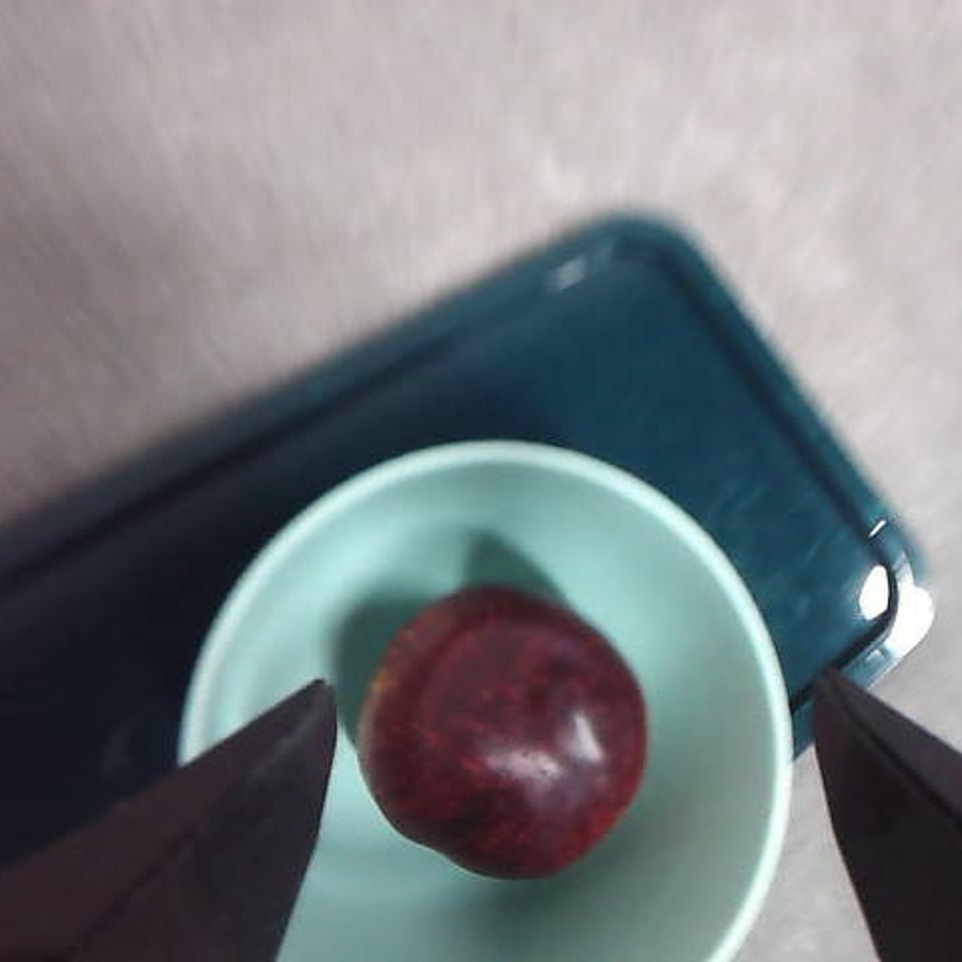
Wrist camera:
Width of the dark maroon plum please. In metres, please.

~0.060 metres.

Is the mint-green bowl nearer to the camera than the dark maroon plum, or the other way round?

The dark maroon plum.

What's the distance to the dark tray from the camera position (metres)?

~0.280 metres.

